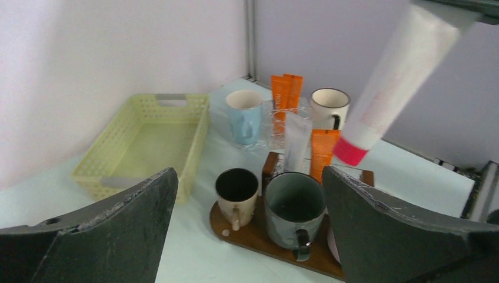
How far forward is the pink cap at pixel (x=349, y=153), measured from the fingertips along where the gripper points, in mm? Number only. 57
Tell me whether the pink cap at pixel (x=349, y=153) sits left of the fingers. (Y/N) N
